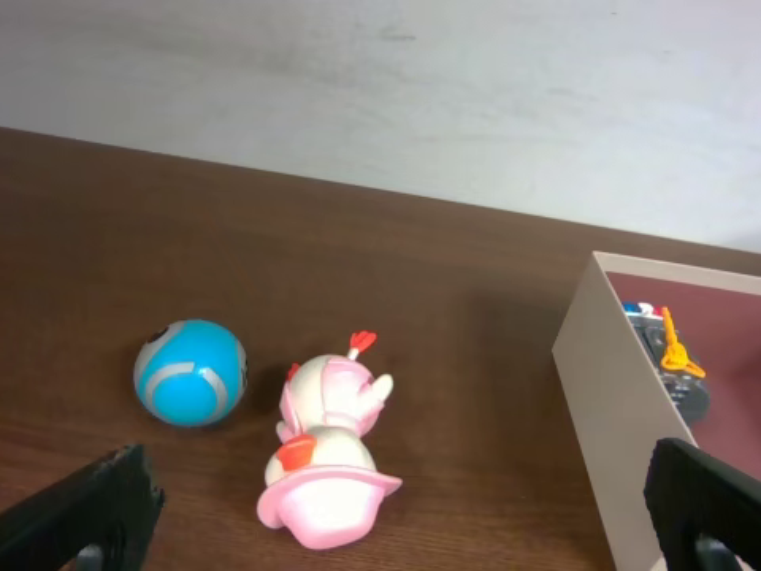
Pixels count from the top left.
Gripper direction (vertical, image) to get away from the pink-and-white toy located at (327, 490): up.
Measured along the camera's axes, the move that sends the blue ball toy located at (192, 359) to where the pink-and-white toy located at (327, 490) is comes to 76 millimeters right, 53 millimeters down and 38 millimeters back.
